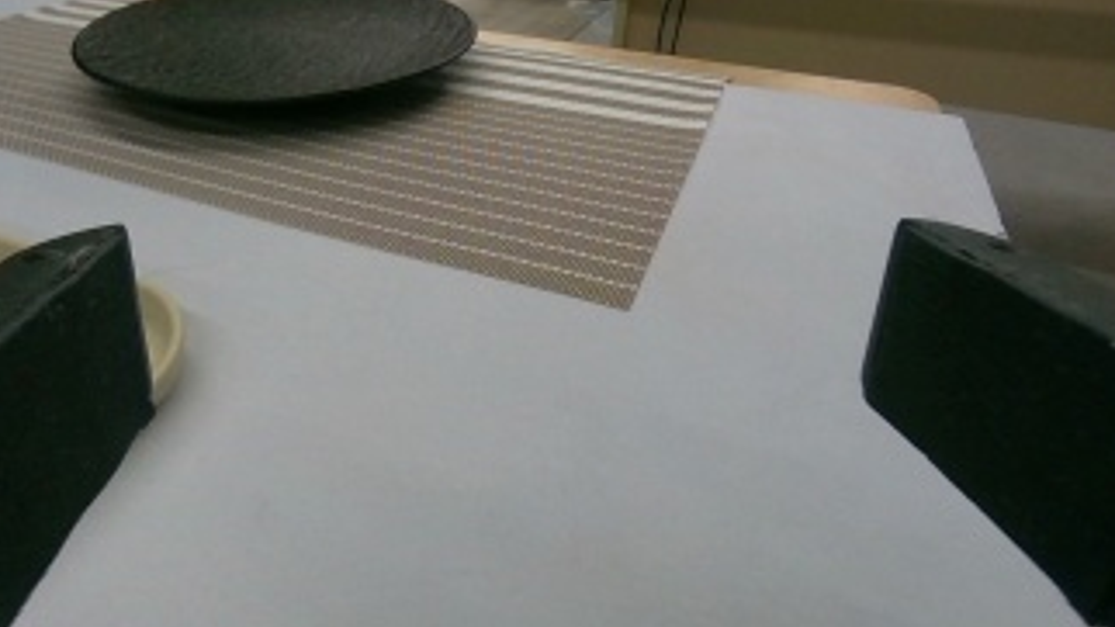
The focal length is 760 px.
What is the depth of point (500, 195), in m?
0.30
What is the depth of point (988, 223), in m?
0.28
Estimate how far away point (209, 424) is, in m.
0.20
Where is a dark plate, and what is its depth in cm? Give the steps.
Location: (261, 43)
Endpoints: (74, 49), (475, 34)
Span in pixels = √((475 − 74)² + (49 − 34)²) = 401 px
Actual span ≈ 20.4 cm
Distance from the camera = focal length × actual span ÷ span in pixels = 760 × 20.4 ÷ 401 = 38.7 cm
